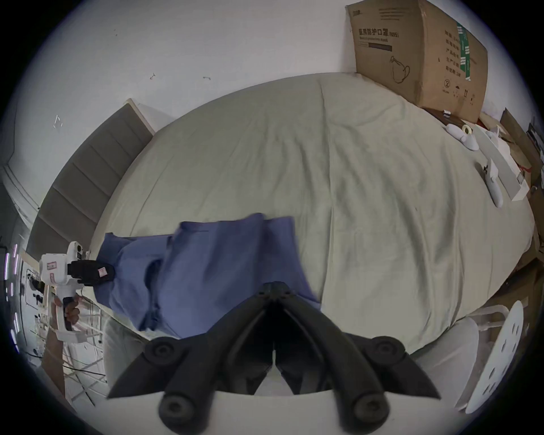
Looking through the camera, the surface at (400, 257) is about 15.3 centimetres away.
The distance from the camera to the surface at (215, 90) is 76.5 centimetres.
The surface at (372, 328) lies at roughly 12.5 centimetres from the camera.
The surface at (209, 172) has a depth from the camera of 33.7 centimetres.
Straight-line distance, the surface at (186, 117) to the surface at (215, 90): 25.1 centimetres.
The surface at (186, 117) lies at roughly 76.2 centimetres from the camera.
